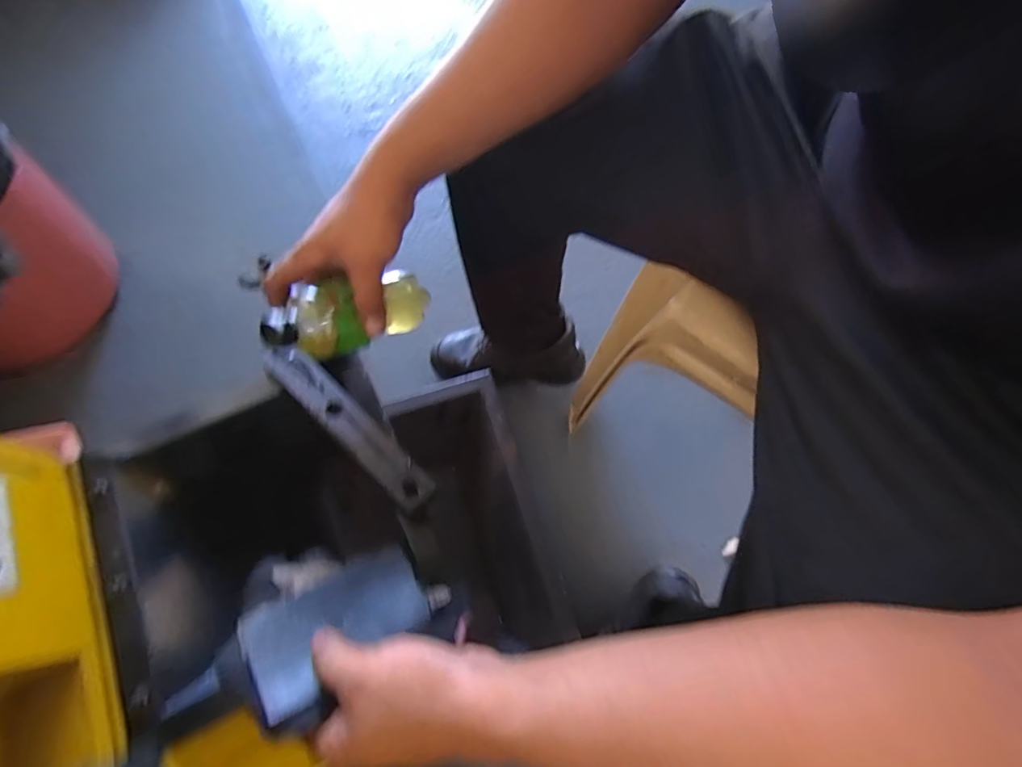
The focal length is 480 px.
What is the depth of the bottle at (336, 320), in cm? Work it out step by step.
Edges: (264, 328), (429, 294)
Real size ~ 14.9 cm
Size in pixels = sqrt((429 - 264)**2 + (328 - 294)**2) = 168 px
Distance = focal length * real size / size in pixels = 480 * 14.9 / 168 = 42.6 cm
